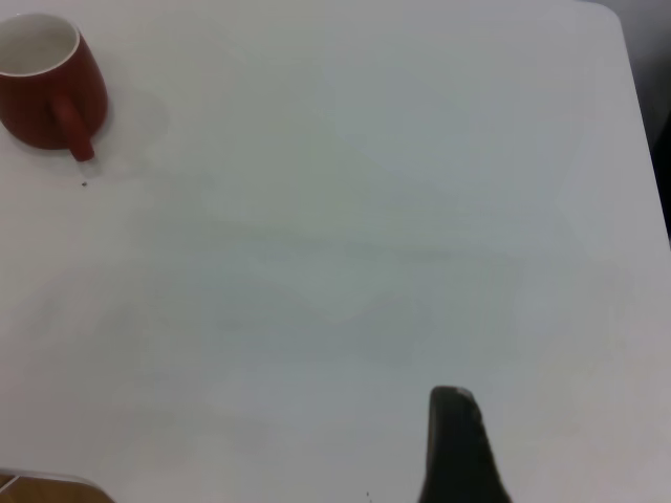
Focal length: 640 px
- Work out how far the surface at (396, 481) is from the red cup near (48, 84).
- ~40 centimeters.
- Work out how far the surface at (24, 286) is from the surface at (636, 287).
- ~50 centimeters.
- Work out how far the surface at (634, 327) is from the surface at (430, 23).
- ~37 centimeters.
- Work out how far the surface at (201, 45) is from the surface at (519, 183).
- ~34 centimeters.
